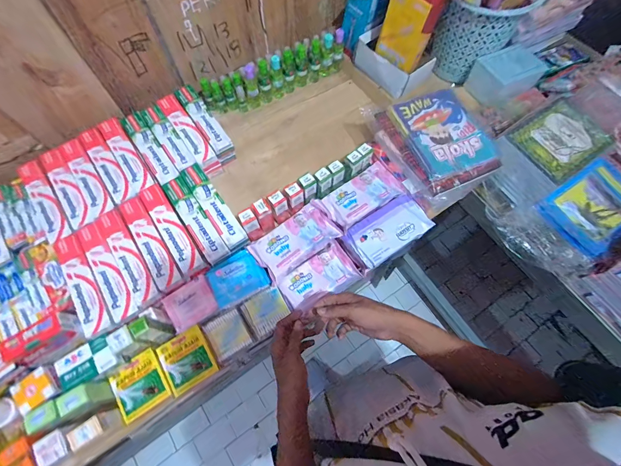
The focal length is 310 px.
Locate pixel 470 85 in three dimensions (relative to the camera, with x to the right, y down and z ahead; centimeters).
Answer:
(43.7, -40.3, 85.2)

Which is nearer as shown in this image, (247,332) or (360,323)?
(360,323)

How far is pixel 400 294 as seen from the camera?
1.43m

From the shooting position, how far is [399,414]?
0.37 m

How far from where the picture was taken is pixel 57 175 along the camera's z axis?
27.11 inches

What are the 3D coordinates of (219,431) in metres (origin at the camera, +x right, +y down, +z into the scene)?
(-0.359, 0.785, 1.232)

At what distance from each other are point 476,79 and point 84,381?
1081 millimetres

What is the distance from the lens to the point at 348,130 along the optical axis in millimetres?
830

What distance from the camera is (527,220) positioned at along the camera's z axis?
2.259ft

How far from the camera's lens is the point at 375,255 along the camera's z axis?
63.9cm

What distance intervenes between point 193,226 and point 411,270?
0.98 metres

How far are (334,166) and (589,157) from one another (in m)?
0.56

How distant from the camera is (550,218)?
665 millimetres

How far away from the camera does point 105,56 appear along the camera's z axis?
26.53 inches

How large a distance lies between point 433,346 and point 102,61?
86.1cm

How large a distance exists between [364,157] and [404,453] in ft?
1.83

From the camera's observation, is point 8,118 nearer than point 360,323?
No

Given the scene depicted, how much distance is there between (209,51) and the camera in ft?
2.60

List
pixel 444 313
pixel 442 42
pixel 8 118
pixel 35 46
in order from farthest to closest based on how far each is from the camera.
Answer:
1. pixel 444 313
2. pixel 442 42
3. pixel 8 118
4. pixel 35 46

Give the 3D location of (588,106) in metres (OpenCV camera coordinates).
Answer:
(0.706, -0.320, 0.791)

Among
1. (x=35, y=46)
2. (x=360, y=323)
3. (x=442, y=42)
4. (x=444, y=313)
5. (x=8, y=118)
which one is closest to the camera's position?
(x=360, y=323)

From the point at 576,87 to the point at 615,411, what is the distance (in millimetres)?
880

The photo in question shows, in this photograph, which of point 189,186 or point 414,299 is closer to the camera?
point 189,186
